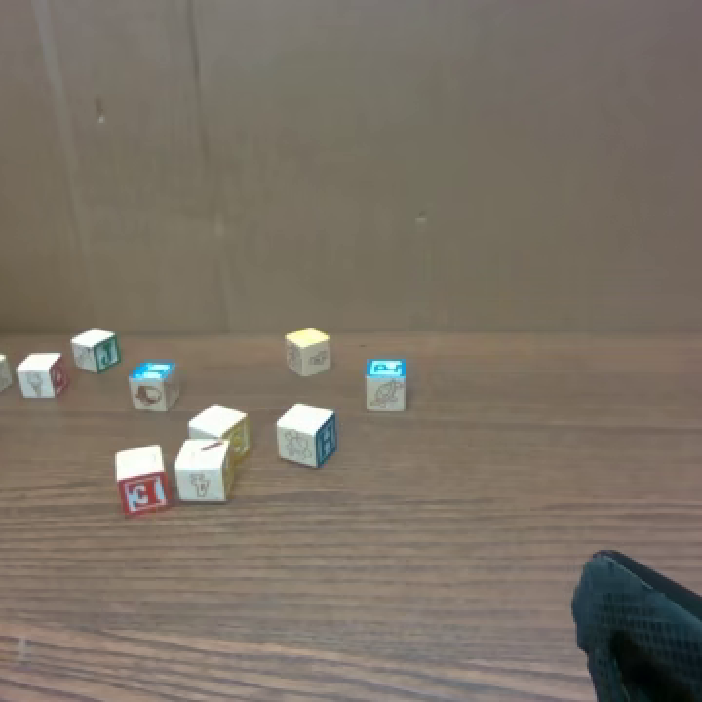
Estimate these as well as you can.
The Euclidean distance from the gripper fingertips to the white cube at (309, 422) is 33.9 cm.
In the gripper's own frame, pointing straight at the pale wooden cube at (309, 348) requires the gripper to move down.
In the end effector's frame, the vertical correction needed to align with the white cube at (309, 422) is 15.4 cm down.
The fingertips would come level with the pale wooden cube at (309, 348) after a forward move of 42.0 cm.
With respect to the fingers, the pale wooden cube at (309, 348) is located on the right.
